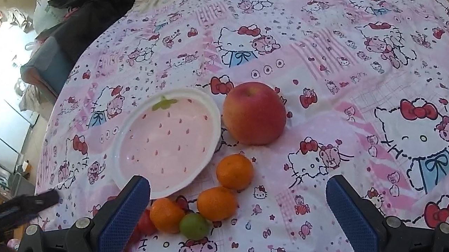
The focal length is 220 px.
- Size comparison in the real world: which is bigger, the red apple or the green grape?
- the red apple
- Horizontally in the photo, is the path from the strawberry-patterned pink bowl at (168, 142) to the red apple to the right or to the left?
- right
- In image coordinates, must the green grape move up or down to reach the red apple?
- up
